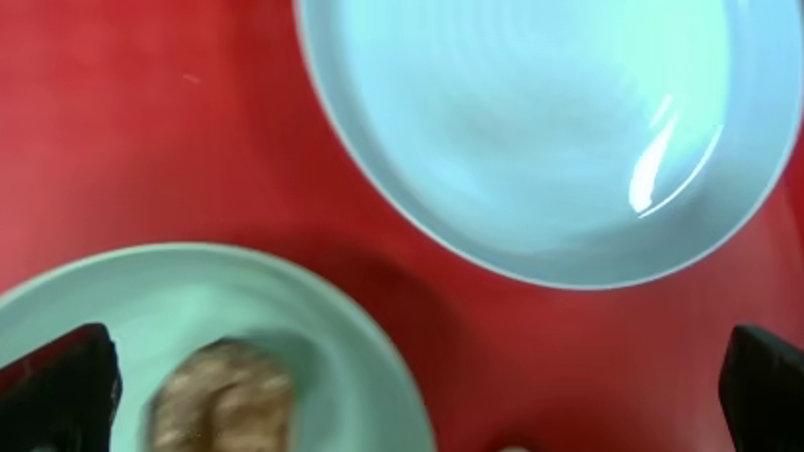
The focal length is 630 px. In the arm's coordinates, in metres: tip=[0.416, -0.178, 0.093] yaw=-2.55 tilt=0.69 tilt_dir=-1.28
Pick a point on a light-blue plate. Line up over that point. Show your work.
Light-blue plate: pixel (180, 297)
Going straight down, the gripper lands at: (361, 319)
Error right in the image ≈ -0.046 m
Error up in the image ≈ 0.003 m
Image right, in the arm's axes = (cos(yaw), sin(yaw)) = (cos(-2.55), sin(-2.55)) = (-0.830, -0.558)
Image up, in the arm's axes = (-sin(yaw), cos(yaw)) = (0.558, -0.830)
Move = error right * image right + error up * image up = -0.046 * (-0.830, -0.558) + 0.003 * (0.558, -0.830) = (0.040, 0.023) m
Target = tip + move = (0.416, -0.178) + (0.040, 0.023) = (0.456, -0.155) m
Distance to move = sqrt(0.040^2 + 0.023^2) = 0.046 m
Lined up before the move (within 0.02 m)? 0.046 >= 0.02, so no
